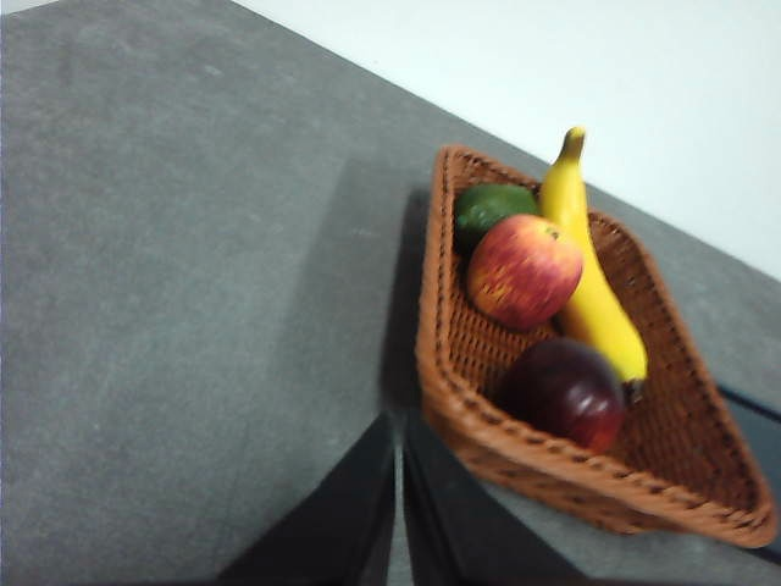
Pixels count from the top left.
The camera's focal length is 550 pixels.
right or left: the brown wicker basket at <458, 414> position relative to gripper in the photo?

right

Say the gripper slides left. Does it end up farther from the green fruit at <494, 206>? Return a boolean.

True

When the red-orange round fruit at <525, 271> is moved over to the brown wicker basket at <458, 414>, does it end up farther from the camera or closer to it?

closer

Is moving left what the plum at <569, 394> must do to come in line with the stationary gripper? Return a boolean.

True

which way from the gripper is the red-orange round fruit at <525, 271> in the image, left or right?

right

The yellow banana at <592, 276> is where the brown wicker basket at <458, 414> has to end up. Which way does it move, left or right?

right

